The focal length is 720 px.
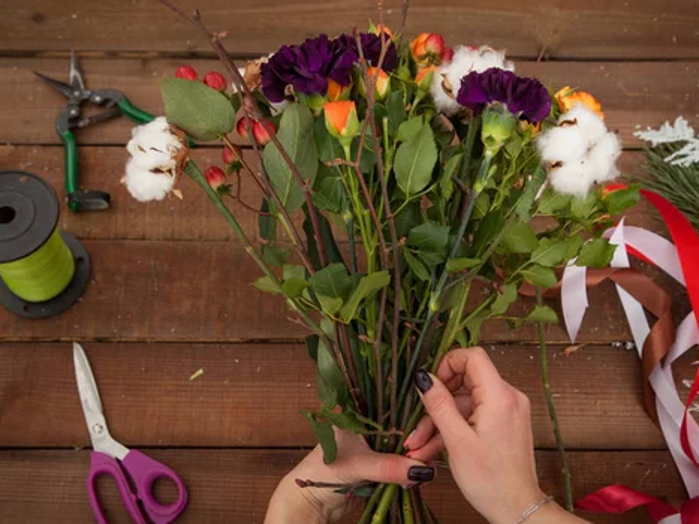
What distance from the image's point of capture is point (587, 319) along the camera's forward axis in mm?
769

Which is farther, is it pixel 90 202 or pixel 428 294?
pixel 90 202

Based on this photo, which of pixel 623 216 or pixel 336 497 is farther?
pixel 623 216

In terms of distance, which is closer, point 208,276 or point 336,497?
point 336,497

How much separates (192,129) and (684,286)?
565 mm

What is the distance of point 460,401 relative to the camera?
0.58 m

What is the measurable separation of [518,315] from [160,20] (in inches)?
21.5

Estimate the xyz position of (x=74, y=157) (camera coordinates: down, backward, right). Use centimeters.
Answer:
(-11, -80, -30)

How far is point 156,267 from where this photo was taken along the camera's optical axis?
79 cm

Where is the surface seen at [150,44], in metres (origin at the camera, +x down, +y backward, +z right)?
(-0.26, -0.87, -0.24)

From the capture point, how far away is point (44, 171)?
821mm

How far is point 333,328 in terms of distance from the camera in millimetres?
521

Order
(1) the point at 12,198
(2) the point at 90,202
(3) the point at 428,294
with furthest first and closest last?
(2) the point at 90,202 > (1) the point at 12,198 > (3) the point at 428,294

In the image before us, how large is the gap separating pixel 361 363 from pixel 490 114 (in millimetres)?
218

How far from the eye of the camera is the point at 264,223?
540 mm

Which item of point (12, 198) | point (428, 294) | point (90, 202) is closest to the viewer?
point (428, 294)

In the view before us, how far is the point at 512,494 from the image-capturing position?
20.1 inches

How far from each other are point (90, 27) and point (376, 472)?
2.10ft

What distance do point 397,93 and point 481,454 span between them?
26cm

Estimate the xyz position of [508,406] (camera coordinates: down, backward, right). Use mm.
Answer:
(105, -519, 115)

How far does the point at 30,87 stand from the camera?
851mm

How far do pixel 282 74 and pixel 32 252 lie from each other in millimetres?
325

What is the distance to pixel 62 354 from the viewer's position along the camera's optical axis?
76 centimetres
